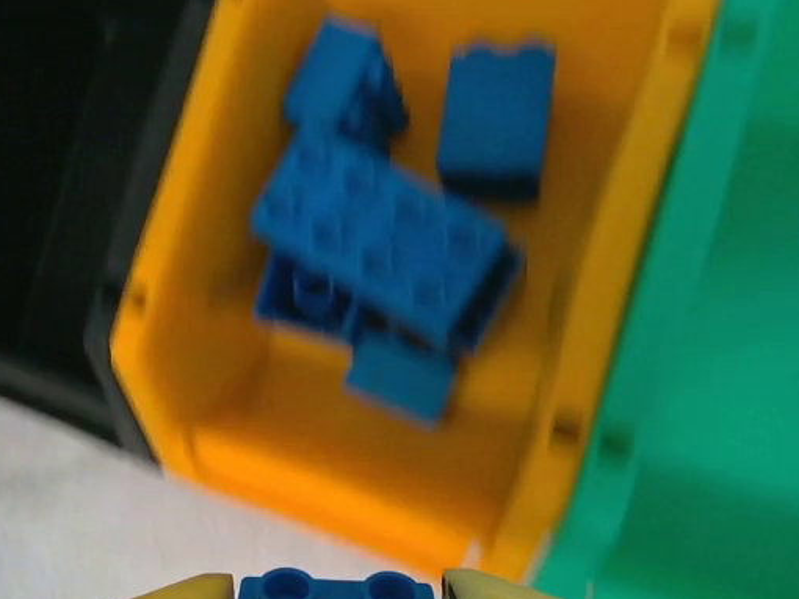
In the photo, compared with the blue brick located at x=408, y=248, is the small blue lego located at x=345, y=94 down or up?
up
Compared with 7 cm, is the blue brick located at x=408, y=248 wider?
Nope
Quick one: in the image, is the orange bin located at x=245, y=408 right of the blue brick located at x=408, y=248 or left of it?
left
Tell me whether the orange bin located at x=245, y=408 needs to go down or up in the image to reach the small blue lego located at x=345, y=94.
up
